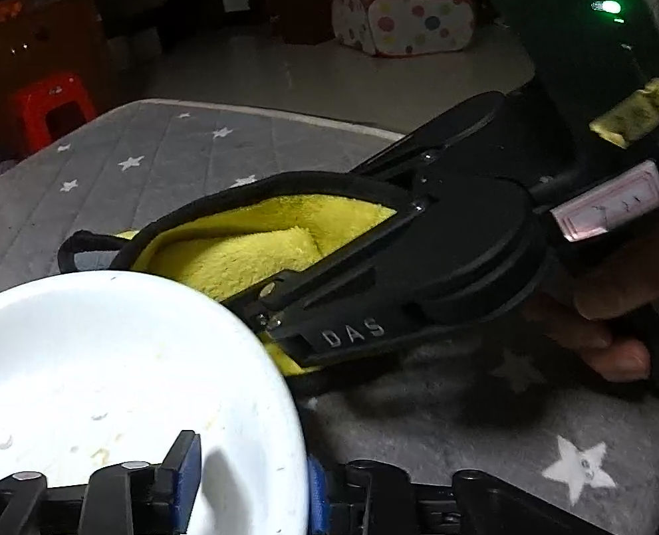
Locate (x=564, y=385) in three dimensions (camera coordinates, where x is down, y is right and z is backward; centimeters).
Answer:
(4.4, 9.5, -17.9)

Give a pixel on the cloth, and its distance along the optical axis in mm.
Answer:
[250,246], 185 mm

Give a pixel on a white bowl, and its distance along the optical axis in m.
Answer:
[64, 393], 0.166 m

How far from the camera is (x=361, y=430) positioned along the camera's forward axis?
6.71 inches

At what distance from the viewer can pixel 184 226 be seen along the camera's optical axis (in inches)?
7.37

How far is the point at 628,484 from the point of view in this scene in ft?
0.46

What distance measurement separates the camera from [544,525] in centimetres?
7.1

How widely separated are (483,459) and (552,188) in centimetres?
9.4

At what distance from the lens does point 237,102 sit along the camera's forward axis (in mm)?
2516

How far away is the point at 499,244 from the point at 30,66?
235.5 cm

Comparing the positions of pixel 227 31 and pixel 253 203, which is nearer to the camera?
pixel 253 203

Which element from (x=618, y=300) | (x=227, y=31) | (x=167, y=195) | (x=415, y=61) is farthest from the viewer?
(x=227, y=31)

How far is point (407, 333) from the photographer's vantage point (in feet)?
0.43

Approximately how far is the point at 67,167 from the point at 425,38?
2896mm

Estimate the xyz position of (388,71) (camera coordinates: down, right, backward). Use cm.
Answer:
(-113.6, 37.1, -271.8)

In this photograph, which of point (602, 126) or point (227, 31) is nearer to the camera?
point (602, 126)

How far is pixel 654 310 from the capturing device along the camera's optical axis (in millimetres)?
147

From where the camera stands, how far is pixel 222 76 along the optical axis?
2.99m

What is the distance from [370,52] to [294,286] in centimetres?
307.4
